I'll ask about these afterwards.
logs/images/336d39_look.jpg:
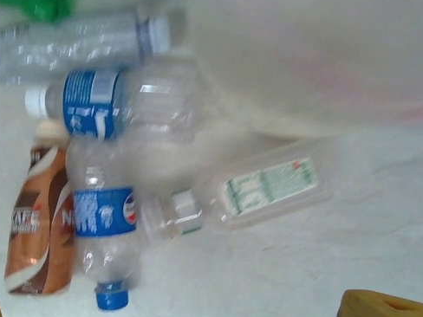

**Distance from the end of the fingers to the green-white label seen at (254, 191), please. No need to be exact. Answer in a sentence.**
The fingertips are 20 cm from the green-white label seen at (254, 191).

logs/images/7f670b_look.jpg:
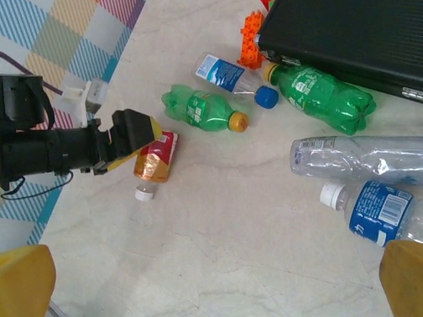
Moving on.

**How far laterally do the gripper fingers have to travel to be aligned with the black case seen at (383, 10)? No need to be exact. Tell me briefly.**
Maybe 21 cm to the right.

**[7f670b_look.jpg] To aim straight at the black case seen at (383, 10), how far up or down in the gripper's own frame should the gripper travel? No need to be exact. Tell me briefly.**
Target offset 4 cm up.

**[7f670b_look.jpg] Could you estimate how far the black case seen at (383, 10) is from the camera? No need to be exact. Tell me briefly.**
Close to 40 cm.

